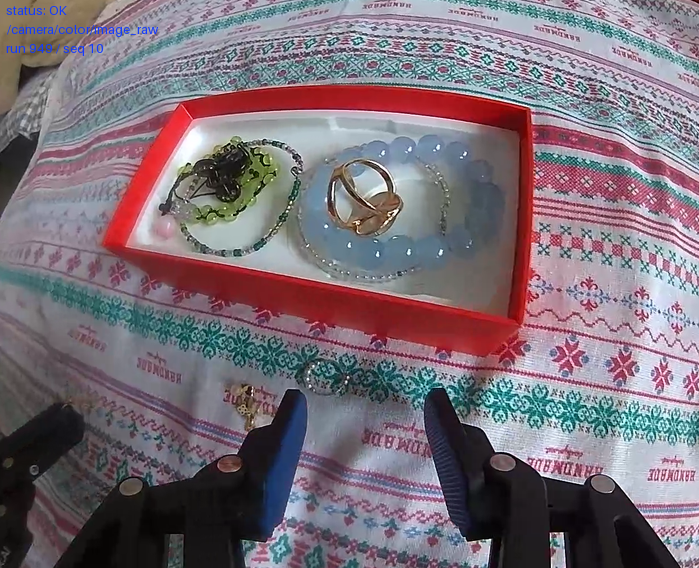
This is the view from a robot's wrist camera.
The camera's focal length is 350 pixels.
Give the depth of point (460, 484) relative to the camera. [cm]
7.0 centimetres.
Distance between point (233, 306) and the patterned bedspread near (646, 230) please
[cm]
21.7 centimetres.
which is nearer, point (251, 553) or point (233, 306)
Point (251, 553).
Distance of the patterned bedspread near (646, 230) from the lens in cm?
12.9 centimetres.
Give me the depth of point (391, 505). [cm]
12.0 centimetres.
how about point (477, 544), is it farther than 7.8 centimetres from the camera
Yep.
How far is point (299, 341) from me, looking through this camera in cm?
15.3 centimetres.
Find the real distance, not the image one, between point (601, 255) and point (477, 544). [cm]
14.3 centimetres.
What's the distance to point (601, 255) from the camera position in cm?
13.3 centimetres.
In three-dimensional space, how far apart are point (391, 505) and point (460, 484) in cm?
6.6 centimetres.
